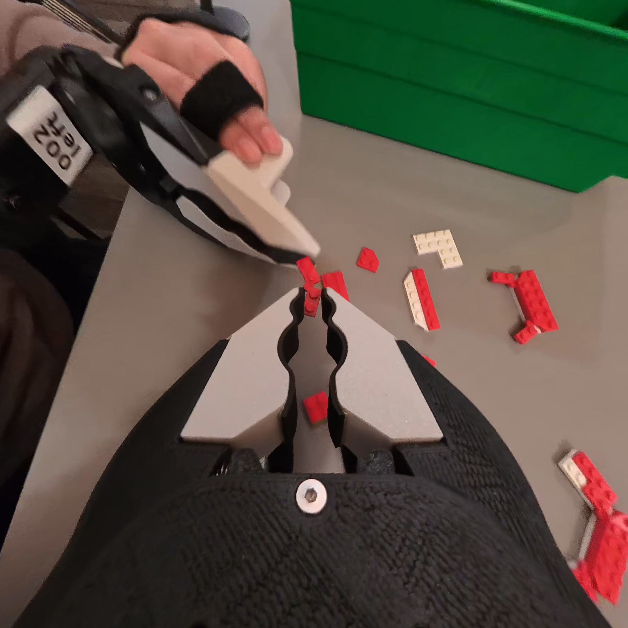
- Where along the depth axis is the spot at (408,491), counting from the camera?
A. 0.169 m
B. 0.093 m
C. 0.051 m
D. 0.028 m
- C
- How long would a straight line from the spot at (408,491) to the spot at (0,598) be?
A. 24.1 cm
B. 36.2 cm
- A
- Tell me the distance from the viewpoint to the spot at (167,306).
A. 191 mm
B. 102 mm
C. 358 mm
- A
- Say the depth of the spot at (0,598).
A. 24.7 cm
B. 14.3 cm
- B
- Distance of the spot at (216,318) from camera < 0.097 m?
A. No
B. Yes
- A
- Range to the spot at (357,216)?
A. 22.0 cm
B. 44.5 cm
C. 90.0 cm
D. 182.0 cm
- A
